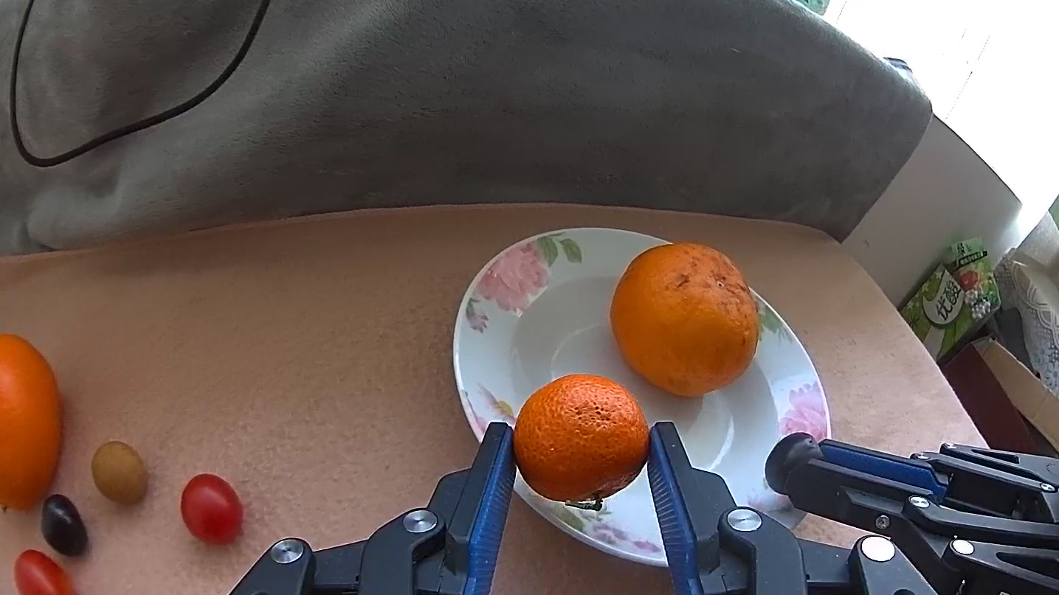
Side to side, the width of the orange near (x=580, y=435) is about three centimetres.
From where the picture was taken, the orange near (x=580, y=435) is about ten centimetres away.
